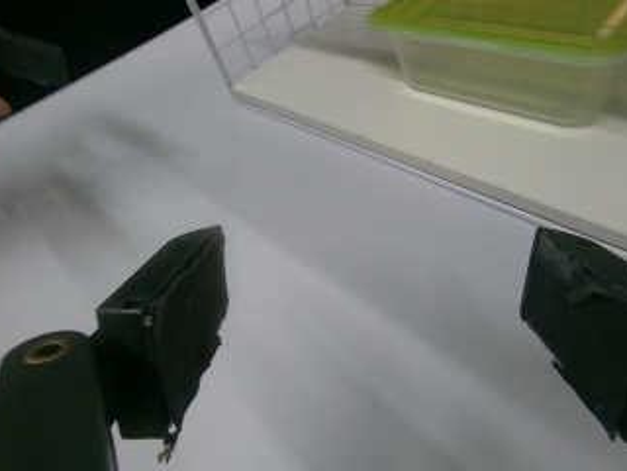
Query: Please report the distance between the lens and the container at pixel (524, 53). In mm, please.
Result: The depth is 202 mm.
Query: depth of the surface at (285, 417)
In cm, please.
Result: Maybe 17.9 cm.
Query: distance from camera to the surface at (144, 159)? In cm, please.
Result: Estimated at 34.6 cm.
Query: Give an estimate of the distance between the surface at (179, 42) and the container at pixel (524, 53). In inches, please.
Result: Approximately 16.4 in.
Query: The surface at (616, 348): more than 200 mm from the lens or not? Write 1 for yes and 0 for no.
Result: 0
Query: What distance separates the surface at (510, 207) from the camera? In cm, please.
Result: Roughly 21.5 cm.
